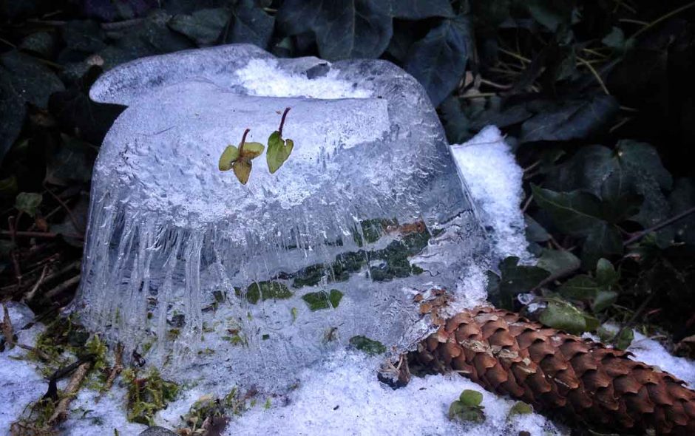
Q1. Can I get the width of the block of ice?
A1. About 169 mm, judging by the image.

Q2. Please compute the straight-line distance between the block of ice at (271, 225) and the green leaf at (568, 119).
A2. Around 191 mm.

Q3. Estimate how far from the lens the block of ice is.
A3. It's about 374 mm away.

